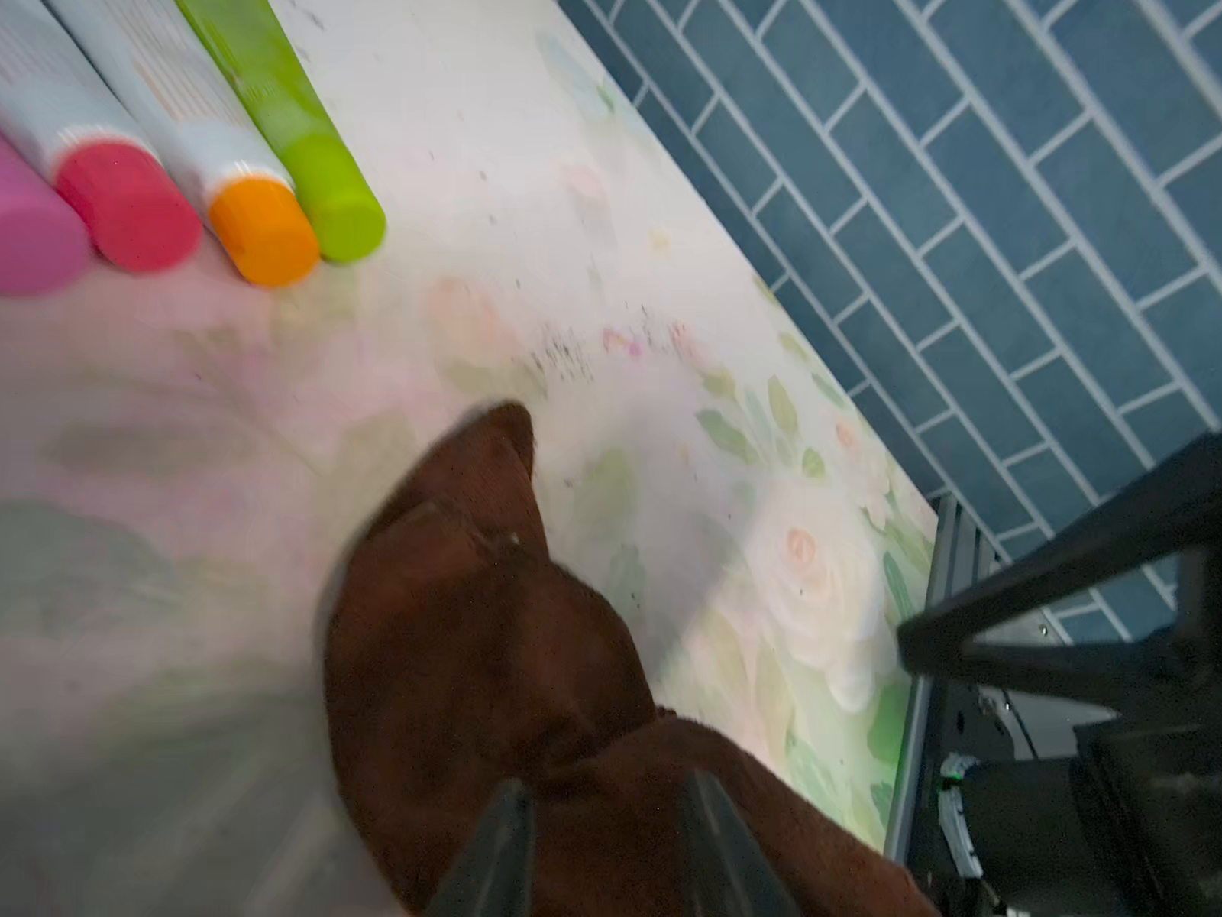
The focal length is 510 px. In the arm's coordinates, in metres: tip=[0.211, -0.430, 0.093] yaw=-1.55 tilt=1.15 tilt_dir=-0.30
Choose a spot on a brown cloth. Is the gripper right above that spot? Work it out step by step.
Brown cloth: at (487, 682)
Going straight down, the gripper lands at: (457, 797)
Error right in the image: about 0.000 m
Error up in the image: about 0.027 m
Image right, in the arm's axes = (cos(yaw), sin(yaw)) = (cos(-1.55), sin(-1.55)) = (0.021, -1.000)
Image up, in the arm's axes = (-sin(yaw), cos(yaw)) = (1.000, 0.021)
Move = error right * image right + error up * image up = 0.000 * (0.021, -1.000) + 0.027 * (1.000, 0.021) = (0.027, 0.001) m
New position = tip + move = (0.211, -0.430) + (0.027, 0.001) = (0.238, -0.429) m
Distance to move = sqrt(0.027^2 + 0.001^2) = 0.027 m
Lined up (within 0.02 m)? 0.027 >= 0.02, so no
